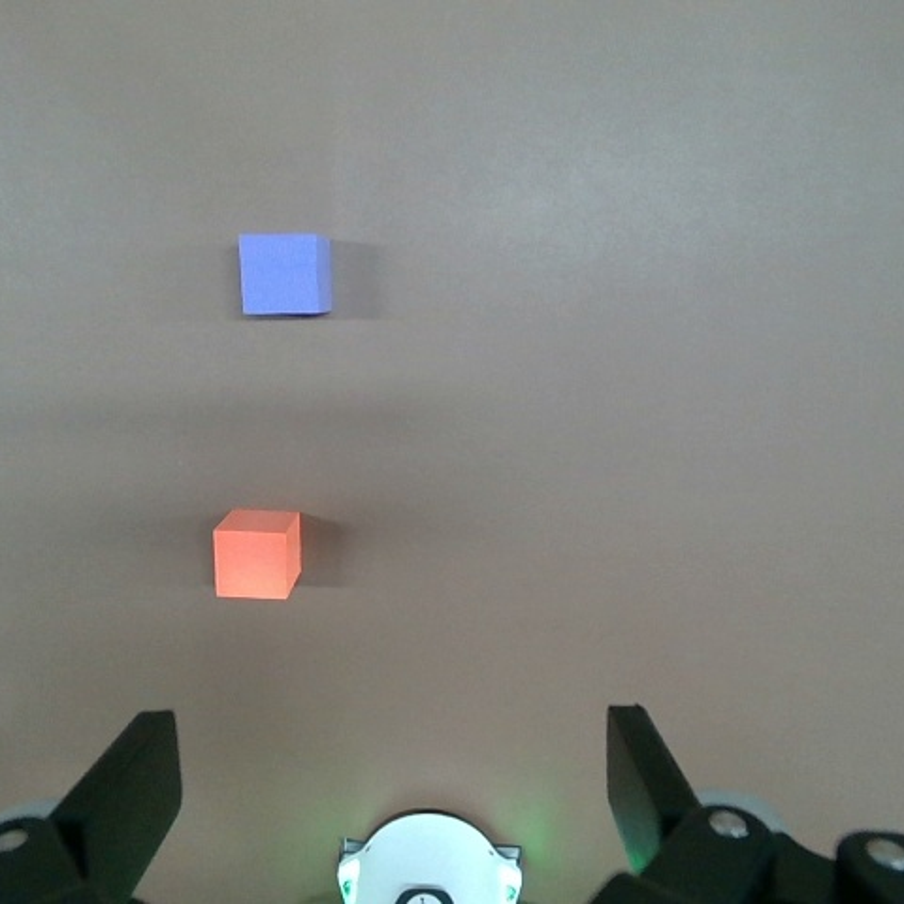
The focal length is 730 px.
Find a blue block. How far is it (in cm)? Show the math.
Location: (283, 268)
Edge pixels: (242, 274), (330, 274)
Size in the image = 330 - 242 = 88 px
Actual size ≈ 6.9 cm
Distance = focal length * actual size / size in the image = 730 * 6.9 / 88 = 57.2 cm
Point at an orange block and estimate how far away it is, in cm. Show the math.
Location: (258, 560)
Edge pixels: (257, 511), (257, 597)
Size in the image = 597 - 511 = 86 px
Actual size ≈ 7.6 cm
Distance = focal length * actual size / size in the image = 730 * 7.6 / 86 = 64.5 cm
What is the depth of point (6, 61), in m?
0.587
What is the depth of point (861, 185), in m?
0.586
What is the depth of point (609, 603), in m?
0.678
